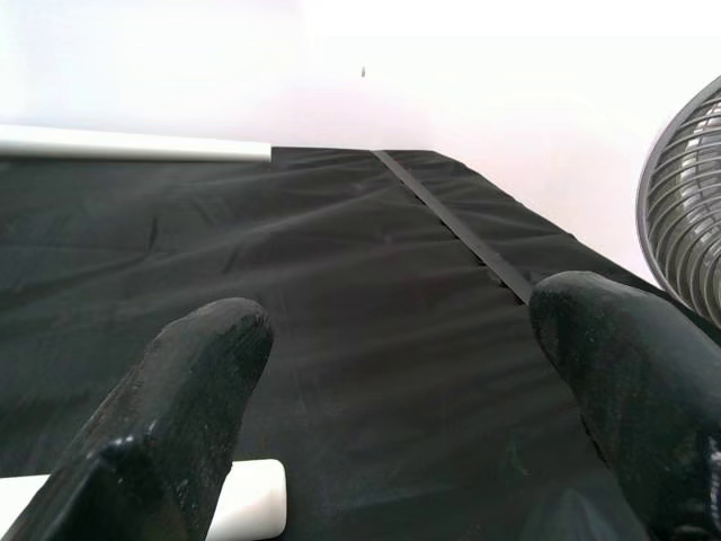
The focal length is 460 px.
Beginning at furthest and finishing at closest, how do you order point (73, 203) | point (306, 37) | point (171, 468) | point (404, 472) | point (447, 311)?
point (306, 37) → point (73, 203) → point (447, 311) → point (404, 472) → point (171, 468)

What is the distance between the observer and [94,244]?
1.102 ft

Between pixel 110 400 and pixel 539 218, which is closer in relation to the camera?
pixel 110 400

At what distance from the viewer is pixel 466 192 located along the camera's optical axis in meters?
0.51

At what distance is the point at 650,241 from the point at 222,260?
335mm

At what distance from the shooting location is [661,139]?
1.085ft

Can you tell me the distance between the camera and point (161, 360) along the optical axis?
0.07 m

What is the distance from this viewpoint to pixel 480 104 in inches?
25.58

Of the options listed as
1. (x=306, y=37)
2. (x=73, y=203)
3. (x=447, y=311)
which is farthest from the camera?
(x=306, y=37)

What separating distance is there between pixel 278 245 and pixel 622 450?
0.974ft

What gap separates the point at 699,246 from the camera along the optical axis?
0.33 m

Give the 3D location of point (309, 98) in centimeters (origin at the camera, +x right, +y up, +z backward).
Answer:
(-6.1, 22.1, -59.8)

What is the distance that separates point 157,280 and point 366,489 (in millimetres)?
201

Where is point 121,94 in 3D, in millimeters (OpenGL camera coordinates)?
(-285, 208, -549)

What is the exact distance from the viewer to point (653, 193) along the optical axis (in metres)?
0.35

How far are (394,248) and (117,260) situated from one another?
201 mm

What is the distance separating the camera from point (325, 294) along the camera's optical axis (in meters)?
0.29

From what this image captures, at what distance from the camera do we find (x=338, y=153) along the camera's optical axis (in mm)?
602

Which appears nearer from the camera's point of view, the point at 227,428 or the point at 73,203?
the point at 227,428

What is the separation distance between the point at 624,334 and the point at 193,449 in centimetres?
6.7

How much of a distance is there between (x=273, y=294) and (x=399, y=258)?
10.3cm

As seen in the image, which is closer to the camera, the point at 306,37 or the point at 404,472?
the point at 404,472

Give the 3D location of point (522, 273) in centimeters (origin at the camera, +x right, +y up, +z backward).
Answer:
(11.7, -0.6, -31.6)
